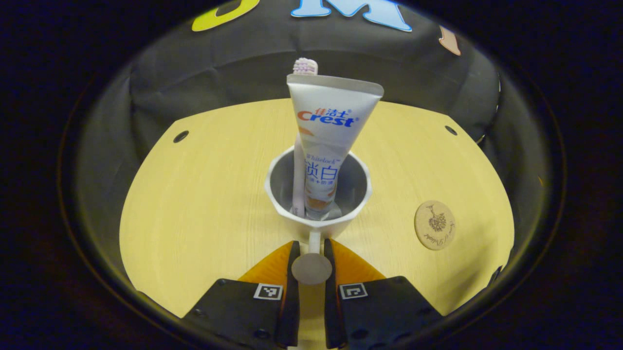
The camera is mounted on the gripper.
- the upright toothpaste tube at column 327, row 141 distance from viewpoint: 8 cm.
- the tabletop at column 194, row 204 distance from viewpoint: 20 cm.
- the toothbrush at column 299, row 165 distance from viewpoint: 12 cm.
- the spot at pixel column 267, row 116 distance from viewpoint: 37 cm.
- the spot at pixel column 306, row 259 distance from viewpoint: 10 cm.
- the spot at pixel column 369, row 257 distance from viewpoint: 16 cm.
